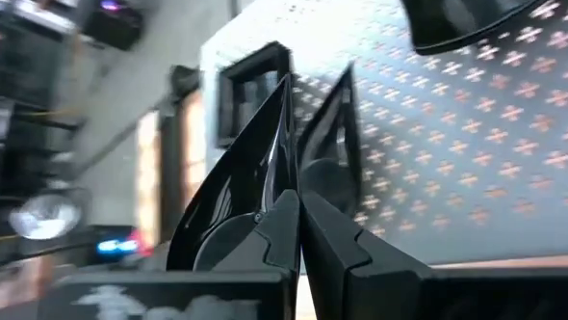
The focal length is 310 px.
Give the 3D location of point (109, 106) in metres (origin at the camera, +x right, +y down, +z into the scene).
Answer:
(-1.982, -0.606, 3.468)

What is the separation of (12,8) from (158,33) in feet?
8.024

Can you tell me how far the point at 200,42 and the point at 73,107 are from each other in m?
3.228

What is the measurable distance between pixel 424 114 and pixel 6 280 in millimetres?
1816

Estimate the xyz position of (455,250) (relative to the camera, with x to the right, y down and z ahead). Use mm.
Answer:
(77, 40, 142)

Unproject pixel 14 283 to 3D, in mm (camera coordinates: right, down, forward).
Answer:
(-1097, 505, 1248)

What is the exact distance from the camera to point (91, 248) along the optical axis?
177.4 cm

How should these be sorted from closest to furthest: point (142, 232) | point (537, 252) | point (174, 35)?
point (537, 252)
point (142, 232)
point (174, 35)

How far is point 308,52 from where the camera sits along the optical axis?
0.734 ft

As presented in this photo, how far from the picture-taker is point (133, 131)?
291.2 centimetres

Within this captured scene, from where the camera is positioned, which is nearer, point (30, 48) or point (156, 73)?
point (156, 73)

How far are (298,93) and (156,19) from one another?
335.7 centimetres

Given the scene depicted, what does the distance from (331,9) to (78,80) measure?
5.455 metres

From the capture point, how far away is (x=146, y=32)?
3.120m

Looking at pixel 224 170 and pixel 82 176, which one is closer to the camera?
pixel 224 170

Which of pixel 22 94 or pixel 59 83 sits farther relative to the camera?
pixel 59 83

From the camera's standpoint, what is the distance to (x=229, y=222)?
0.123 meters

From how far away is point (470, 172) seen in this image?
14.4cm

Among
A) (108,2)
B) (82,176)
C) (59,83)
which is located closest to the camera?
(108,2)

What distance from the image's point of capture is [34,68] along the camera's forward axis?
4185 mm

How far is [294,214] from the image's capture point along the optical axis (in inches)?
3.34

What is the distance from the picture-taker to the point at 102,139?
3423 mm

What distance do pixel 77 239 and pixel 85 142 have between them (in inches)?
94.81
